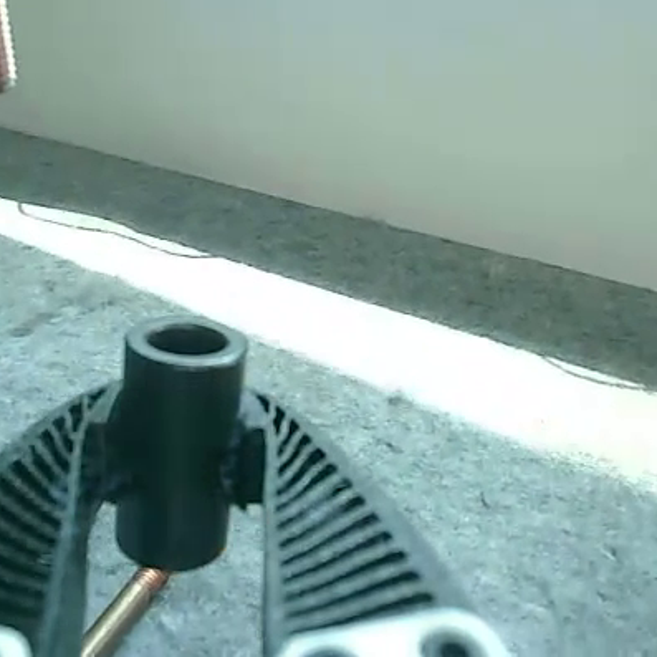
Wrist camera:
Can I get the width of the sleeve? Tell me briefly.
Just about 1.9 cm.
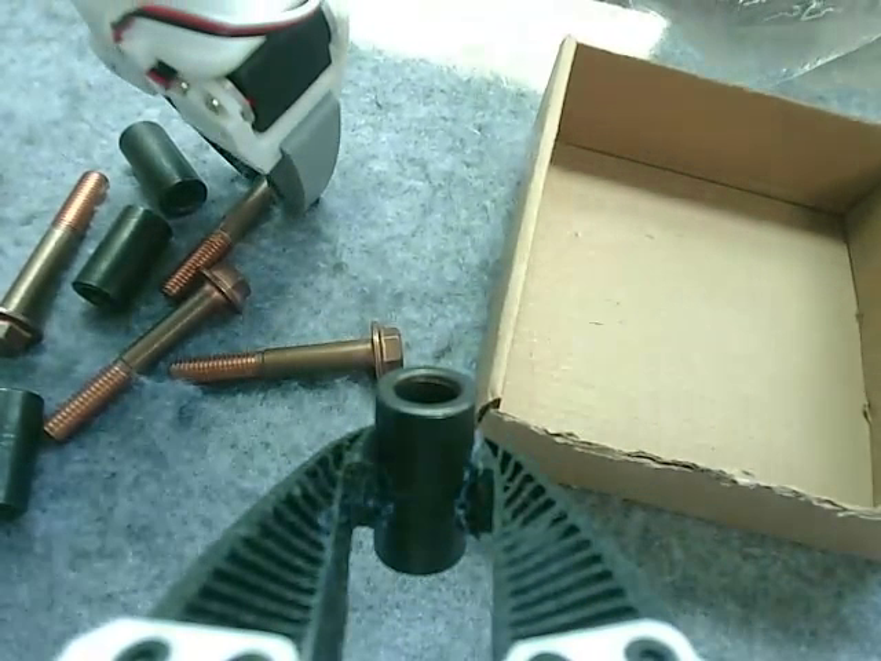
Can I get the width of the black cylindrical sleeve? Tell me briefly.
Just about 1.6 cm.
